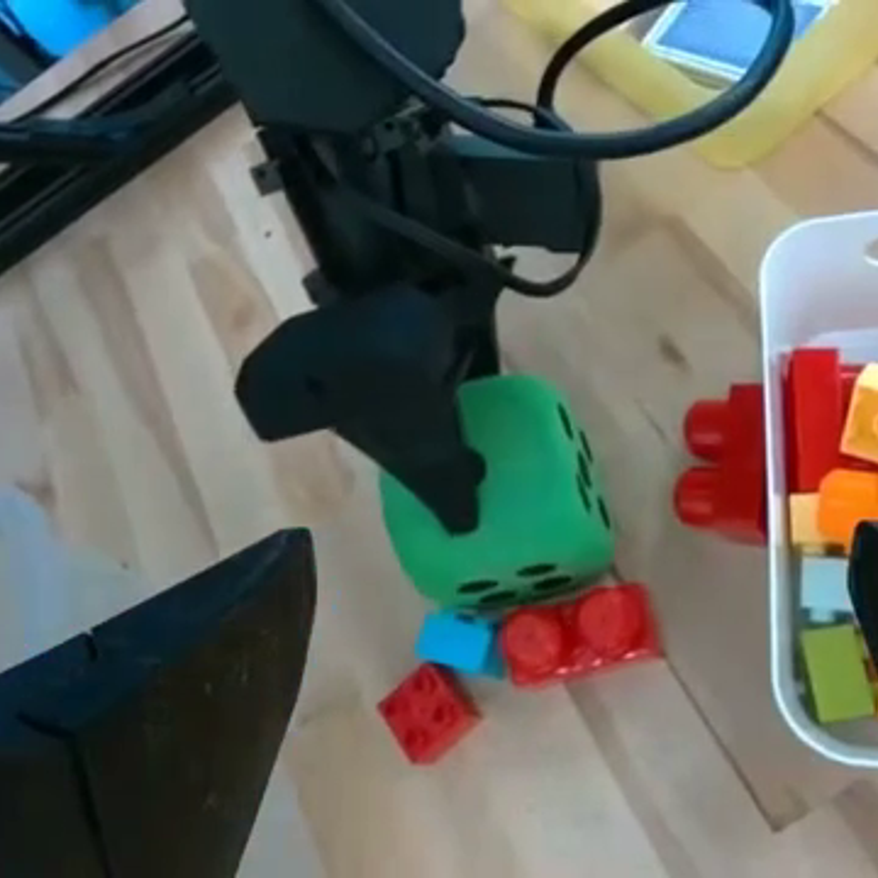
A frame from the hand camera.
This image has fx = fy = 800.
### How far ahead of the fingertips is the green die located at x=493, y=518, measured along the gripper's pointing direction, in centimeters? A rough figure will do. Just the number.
18

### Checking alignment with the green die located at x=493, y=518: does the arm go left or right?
left

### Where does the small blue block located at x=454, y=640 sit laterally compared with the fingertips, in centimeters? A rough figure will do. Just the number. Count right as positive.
-4

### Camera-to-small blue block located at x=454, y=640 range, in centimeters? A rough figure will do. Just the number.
34

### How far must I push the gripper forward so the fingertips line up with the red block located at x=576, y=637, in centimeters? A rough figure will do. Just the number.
18

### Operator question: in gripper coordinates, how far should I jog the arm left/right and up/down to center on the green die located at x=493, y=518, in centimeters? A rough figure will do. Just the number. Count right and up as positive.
-2, -8

